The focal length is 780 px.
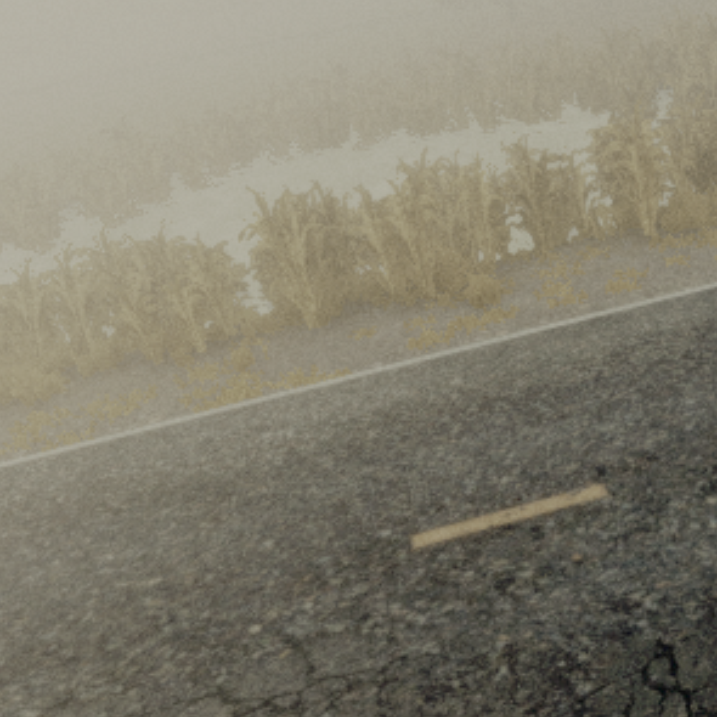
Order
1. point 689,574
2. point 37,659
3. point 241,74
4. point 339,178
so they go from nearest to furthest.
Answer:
point 689,574
point 37,659
point 339,178
point 241,74

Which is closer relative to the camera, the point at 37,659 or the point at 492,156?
the point at 37,659

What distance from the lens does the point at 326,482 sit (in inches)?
317

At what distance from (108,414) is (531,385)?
584 centimetres

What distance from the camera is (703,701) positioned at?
4.72 m

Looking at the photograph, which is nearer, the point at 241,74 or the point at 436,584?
the point at 436,584

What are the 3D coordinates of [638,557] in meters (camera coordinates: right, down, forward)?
(2.23, 1.60, 5.89)

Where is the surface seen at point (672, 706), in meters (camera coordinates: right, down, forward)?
(2.04, 2.27, 4.76)

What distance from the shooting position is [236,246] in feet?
65.0

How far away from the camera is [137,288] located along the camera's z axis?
13628 millimetres

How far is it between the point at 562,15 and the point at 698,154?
1131 inches

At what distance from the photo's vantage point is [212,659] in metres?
6.38

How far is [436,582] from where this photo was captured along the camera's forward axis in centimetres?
635

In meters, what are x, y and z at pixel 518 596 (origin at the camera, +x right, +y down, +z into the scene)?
(1.27, 1.86, 5.94)

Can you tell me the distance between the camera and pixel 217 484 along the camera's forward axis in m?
8.63

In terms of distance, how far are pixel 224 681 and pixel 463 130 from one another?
64.4ft

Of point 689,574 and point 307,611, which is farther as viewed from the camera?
point 307,611

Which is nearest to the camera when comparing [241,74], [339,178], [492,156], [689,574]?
[689,574]

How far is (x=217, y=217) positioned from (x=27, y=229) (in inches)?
177

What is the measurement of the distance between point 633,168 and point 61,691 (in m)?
9.71

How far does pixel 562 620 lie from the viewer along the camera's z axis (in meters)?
5.60
